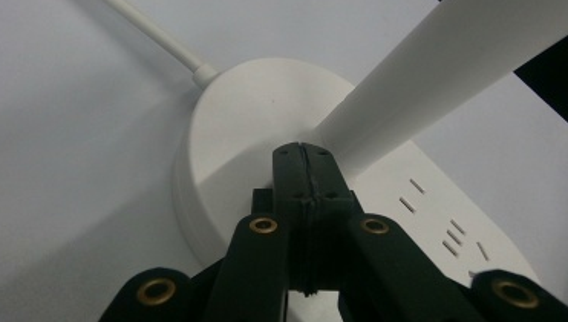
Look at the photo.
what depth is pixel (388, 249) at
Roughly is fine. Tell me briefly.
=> The distance from the camera to pixel (388, 249) is 65 millimeters.
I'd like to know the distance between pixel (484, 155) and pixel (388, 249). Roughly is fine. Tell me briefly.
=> Pixel (484, 155) and pixel (388, 249) sit about 208 millimeters from each other.
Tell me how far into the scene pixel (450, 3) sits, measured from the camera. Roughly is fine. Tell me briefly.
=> Pixel (450, 3) has a depth from the camera of 72 millimeters.
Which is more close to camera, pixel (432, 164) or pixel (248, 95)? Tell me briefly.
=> From the camera's viewpoint, the closer of pixel (432, 164) and pixel (248, 95) is pixel (248, 95).
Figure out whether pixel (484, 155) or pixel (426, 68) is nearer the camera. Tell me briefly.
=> Comparing pixel (426, 68) and pixel (484, 155), the smaller distance from the camera belongs to pixel (426, 68).
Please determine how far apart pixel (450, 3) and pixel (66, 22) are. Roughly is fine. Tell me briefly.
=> The direct distance between pixel (450, 3) and pixel (66, 22) works out to 148 millimeters.
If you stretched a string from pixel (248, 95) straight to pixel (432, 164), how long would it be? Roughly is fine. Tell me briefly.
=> The distance from pixel (248, 95) to pixel (432, 164) is 91 millimeters.
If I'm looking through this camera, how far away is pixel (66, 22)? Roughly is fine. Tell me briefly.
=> Seen from the camera, pixel (66, 22) lies at a depth of 137 millimeters.
